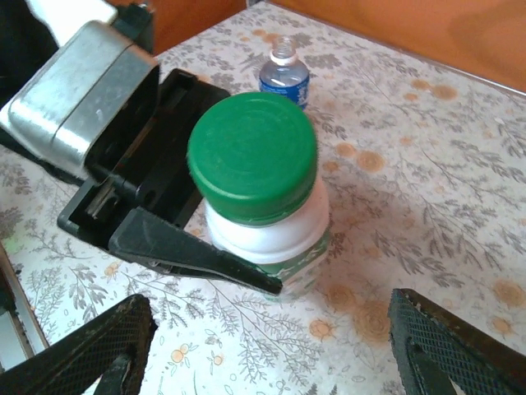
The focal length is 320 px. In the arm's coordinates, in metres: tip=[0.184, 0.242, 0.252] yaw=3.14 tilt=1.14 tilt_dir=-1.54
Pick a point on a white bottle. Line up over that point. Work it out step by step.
White bottle: pixel (275, 234)
Where the gripper would land: below the picture
Gap right in the picture ≈ 0.002 m
Gap up in the picture ≈ 0.026 m
Picture right, in the arm's axes = (cos(yaw), sin(yaw)) = (cos(3.14), sin(3.14)) = (-1.000, 0.002)
Picture up, in the arm's axes = (-sin(yaw), cos(yaw)) = (-0.002, -1.000)
Move = gap right × picture right + gap up × picture up = 0.002 × (-1.000, 0.002) + 0.026 × (-0.002, -1.000) = (-0.002, -0.026) m
Goal = tip + move = (0.184, 0.242) + (-0.002, -0.026) = (0.182, 0.216) m
Distance to move = √((-0.002)² + (-0.026)²) = 0.026 m
Lined up before moving (within 0.02 m)? 0.026 ≥ 0.02, so no
